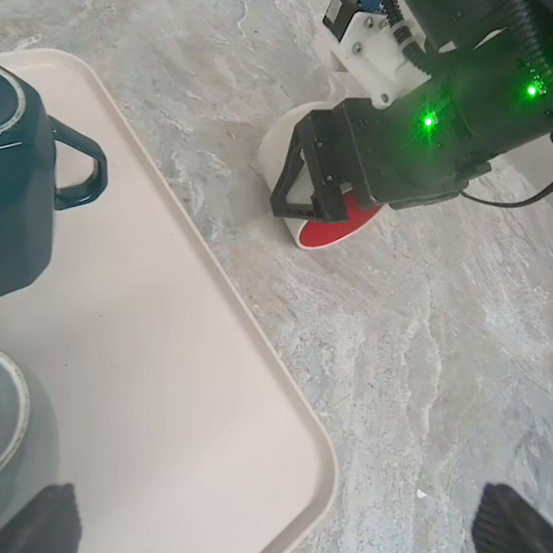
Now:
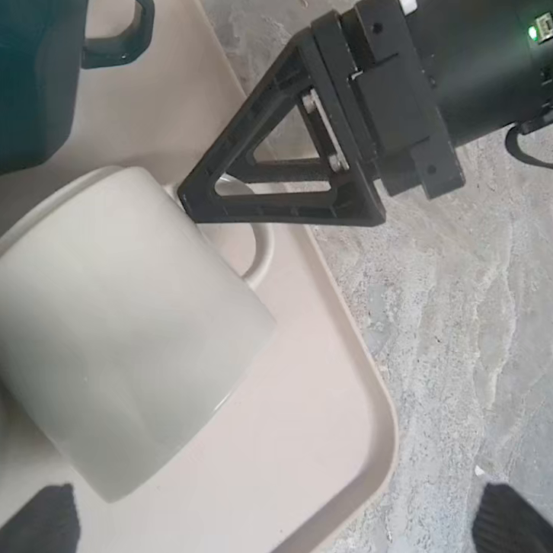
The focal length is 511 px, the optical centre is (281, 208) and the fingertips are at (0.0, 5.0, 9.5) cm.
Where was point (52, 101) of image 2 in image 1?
[35, 237]
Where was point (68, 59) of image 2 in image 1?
[44, 206]
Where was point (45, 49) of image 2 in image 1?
[28, 201]
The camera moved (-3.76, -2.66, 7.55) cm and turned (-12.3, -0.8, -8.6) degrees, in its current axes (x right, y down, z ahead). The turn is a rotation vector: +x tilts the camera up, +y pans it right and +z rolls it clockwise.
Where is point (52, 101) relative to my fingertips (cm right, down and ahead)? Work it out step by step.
Same point in image 1: (35, 237)
Lens distortion: small, but non-square pixels can throw off triangulation
Estimated depth ≈ 20.1 cm
Right of the camera ≈ -9.0 cm
Down from the camera ≈ -3.9 cm
From the fingertips = (right, down, depth) − fingertips = (-9.0, -3.9, 20.1) − (0.0, 5.0, 9.5) = (-9.0, -8.9, 10.6) cm
Would closing now pinch that exact spot? no
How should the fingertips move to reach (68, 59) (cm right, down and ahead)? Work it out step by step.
Same point in image 1: (44, 206)
Lens distortion: small, but non-square pixels can throw off triangulation
Estimated depth ≈ 19.0 cm
Right of the camera ≈ -7.9 cm
Down from the camera ≈ -5.2 cm
From the fingertips = (right, down, depth) − fingertips = (-7.9, -5.2, 19.0) − (0.0, 5.0, 9.5) = (-7.9, -10.2, 9.5) cm
Would closing now pinch that exact spot? no
